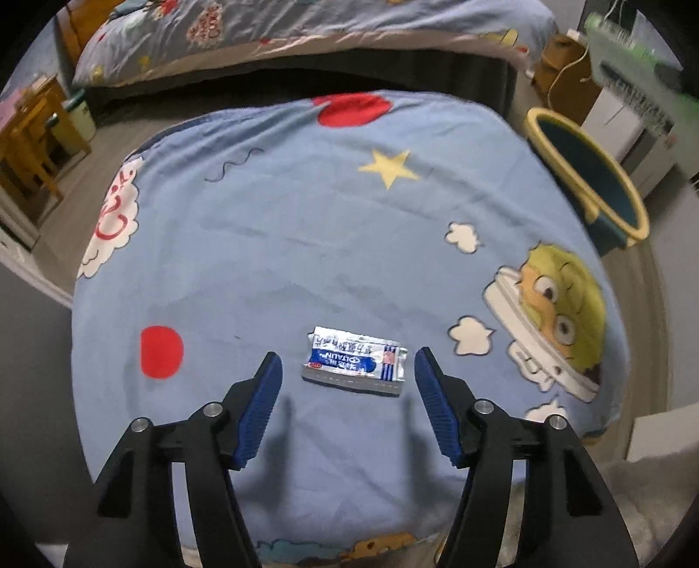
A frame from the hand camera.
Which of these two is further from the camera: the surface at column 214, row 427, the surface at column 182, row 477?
surface at column 182, row 477
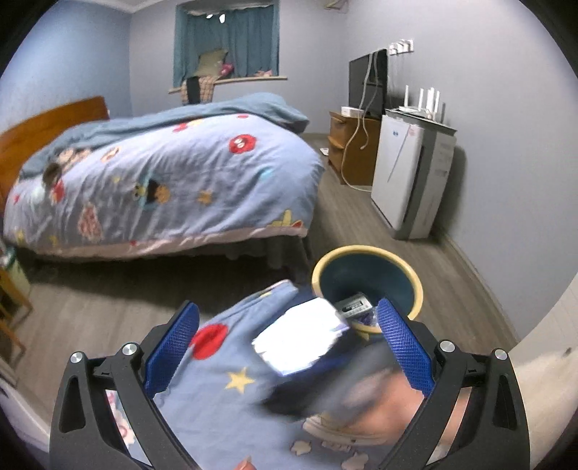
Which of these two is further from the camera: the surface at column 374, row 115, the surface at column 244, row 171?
surface at column 374, row 115
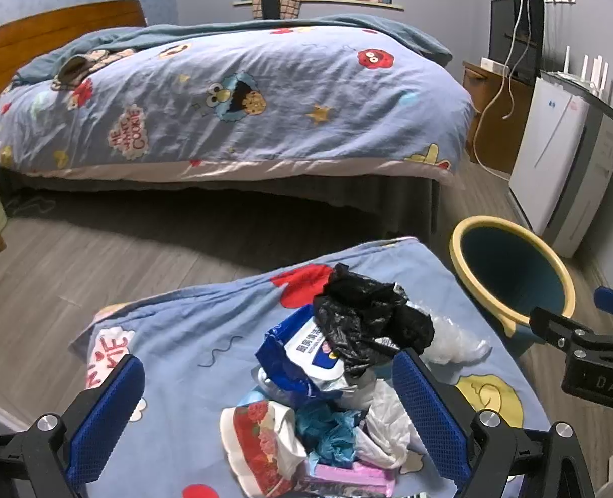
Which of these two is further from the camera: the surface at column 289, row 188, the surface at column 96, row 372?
surface at column 289, row 188
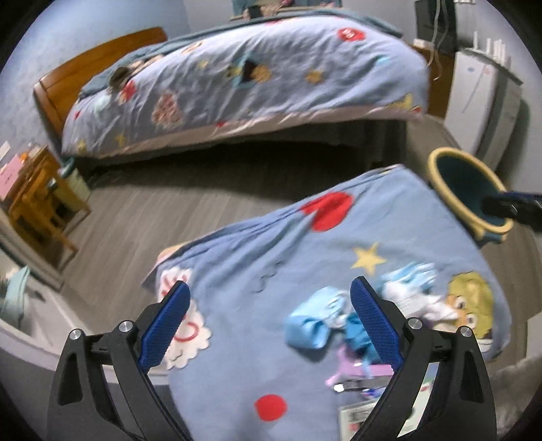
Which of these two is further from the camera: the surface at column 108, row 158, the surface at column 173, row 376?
surface at column 108, row 158
